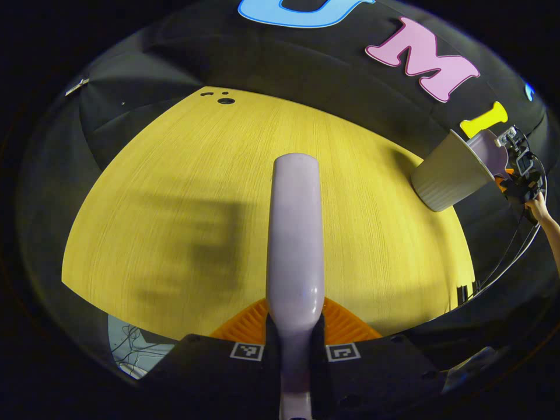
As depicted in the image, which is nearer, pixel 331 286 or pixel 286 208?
pixel 286 208

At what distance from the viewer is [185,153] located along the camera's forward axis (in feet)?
1.054

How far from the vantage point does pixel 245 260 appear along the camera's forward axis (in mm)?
247

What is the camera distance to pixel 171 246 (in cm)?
22.7

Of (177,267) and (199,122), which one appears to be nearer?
(177,267)

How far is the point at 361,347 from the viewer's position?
58 millimetres

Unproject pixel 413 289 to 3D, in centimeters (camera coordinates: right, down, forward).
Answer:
(27.9, 19.2, 28.4)

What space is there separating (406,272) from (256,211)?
1.092ft

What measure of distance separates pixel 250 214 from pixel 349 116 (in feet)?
1.891

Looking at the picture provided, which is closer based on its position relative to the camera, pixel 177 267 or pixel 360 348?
pixel 360 348

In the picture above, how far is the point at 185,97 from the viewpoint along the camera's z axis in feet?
1.620

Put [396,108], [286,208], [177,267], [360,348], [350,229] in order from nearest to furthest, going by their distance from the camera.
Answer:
[360,348], [286,208], [177,267], [350,229], [396,108]

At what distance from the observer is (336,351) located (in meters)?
0.059

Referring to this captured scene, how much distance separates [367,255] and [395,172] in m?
0.371

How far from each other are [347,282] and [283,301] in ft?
0.688

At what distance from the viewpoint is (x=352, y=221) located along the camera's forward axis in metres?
0.337

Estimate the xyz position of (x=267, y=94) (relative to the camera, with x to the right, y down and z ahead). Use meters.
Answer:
(-0.053, -0.466, 0.543)

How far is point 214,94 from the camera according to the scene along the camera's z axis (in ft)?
1.594

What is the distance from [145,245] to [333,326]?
0.261 meters

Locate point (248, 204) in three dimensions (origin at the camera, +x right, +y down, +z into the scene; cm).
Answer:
(-5.1, -1.0, 29.7)

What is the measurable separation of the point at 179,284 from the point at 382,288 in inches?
12.92

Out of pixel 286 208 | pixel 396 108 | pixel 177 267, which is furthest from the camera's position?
pixel 396 108

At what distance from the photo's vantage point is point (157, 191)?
0.264 m
